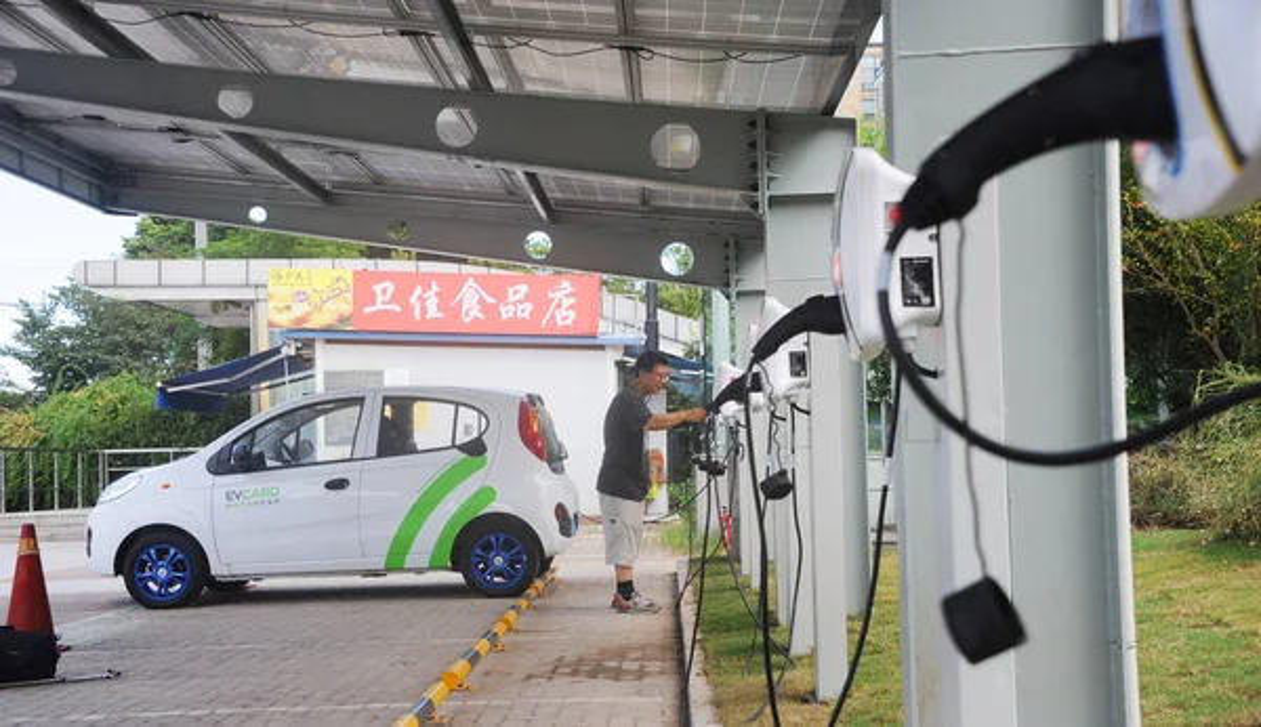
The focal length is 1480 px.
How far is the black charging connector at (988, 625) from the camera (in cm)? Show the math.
Endpoints: (965, 586), (999, 654)
Physical size ≈ 9.7 cm
Size in pixels = √((999 - 965)² + (654 - 586)²) = 76 px
Distance from the camera = focal length · physical size / size in pixels = 1480 · 9.7 / 76 = 188.9 cm
